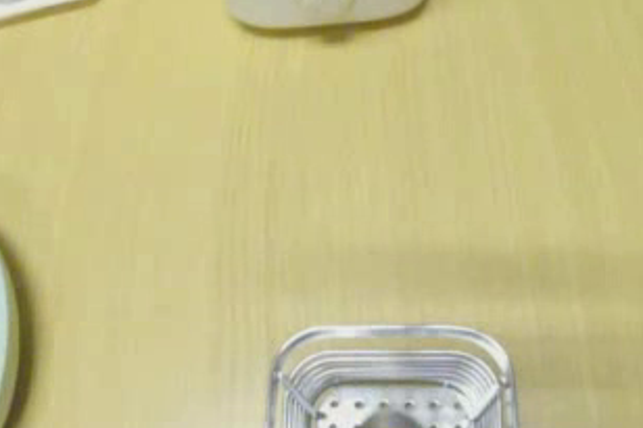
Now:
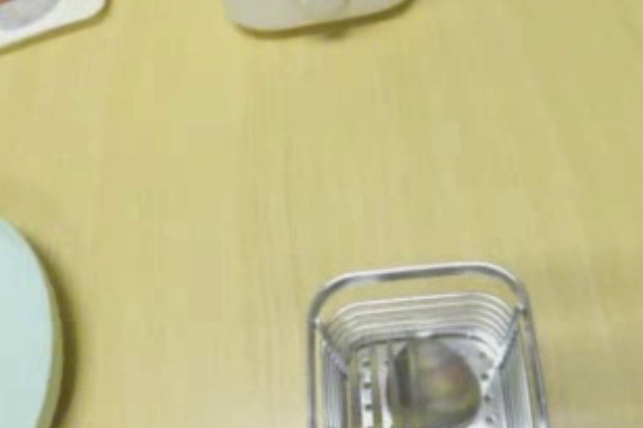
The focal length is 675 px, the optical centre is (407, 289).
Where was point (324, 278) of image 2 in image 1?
[295, 312]
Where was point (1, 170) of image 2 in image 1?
out of view
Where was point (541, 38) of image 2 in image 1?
[553, 56]
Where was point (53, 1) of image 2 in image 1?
out of view
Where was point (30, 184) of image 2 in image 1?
[4, 171]
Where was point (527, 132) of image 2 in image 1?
[527, 156]
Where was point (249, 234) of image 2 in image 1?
[223, 244]
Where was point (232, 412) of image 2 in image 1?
out of view
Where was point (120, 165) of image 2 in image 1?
[97, 158]
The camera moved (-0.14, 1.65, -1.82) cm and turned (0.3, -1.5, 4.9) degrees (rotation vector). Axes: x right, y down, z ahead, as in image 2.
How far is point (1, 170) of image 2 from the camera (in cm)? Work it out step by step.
Same point in image 1: out of view, so can't triangulate
Depth by eye ≈ 37.7 cm
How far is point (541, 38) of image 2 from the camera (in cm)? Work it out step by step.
Same point in image 1: (553, 56)
Lens distortion: too large to triangulate
Depth by eye ≈ 39.5 cm
